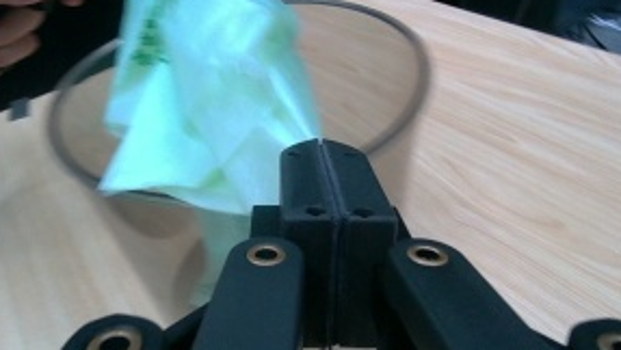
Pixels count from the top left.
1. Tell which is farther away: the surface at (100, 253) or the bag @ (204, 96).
The surface at (100, 253).
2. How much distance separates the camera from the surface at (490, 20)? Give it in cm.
Approximately 57.6 centimeters.
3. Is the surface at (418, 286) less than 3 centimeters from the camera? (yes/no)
No.
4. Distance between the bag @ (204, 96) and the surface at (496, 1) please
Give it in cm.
Approximately 168.7 centimeters.
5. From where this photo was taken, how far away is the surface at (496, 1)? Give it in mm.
Approximately 1593 millimeters.
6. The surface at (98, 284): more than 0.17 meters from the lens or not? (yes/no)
Yes.
